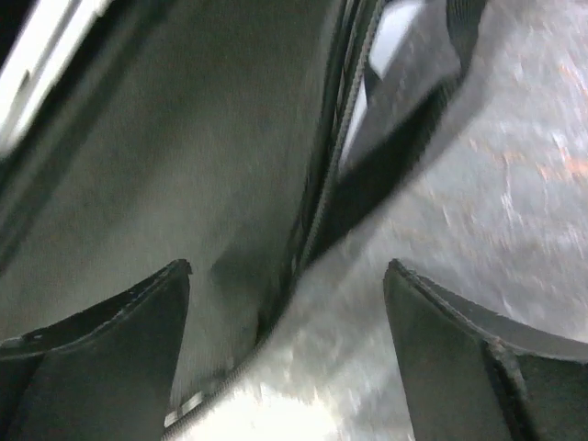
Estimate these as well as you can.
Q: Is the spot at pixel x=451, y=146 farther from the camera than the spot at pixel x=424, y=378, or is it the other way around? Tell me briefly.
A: The spot at pixel x=451, y=146, I'd say.
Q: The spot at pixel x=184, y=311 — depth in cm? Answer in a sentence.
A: It's about 14 centimeters away.
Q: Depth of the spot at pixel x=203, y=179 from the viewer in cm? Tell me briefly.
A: Looks like 17 centimeters.
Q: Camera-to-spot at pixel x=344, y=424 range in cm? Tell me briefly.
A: 16 centimeters from the camera.
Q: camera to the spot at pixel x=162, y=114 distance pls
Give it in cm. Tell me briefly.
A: About 18 centimeters from the camera.
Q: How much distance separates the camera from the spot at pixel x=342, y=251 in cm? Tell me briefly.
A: Depth: 16 centimeters.
